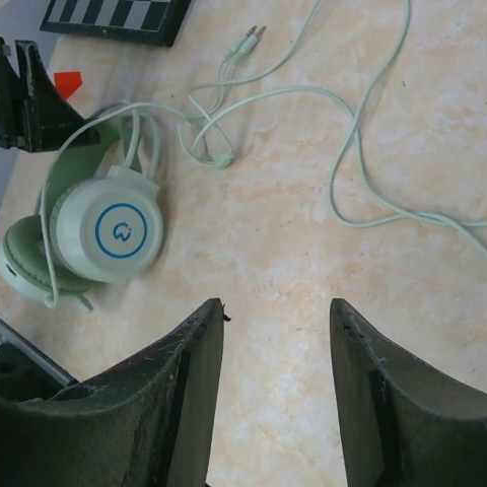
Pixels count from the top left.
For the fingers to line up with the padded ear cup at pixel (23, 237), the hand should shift 9.8 inches to the left.
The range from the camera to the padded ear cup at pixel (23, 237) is 16.4 inches.
